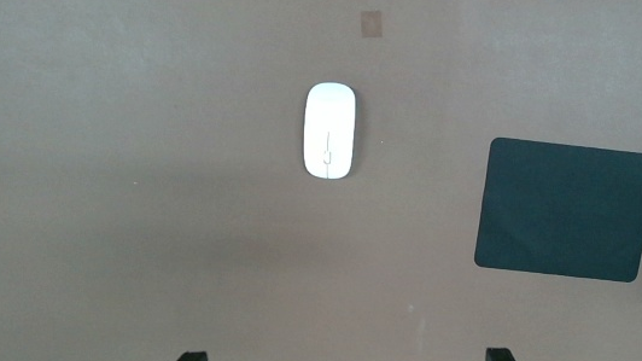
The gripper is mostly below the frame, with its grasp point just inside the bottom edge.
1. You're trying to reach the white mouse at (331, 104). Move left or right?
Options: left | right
left
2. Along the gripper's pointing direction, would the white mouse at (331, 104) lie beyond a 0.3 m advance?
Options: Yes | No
Yes
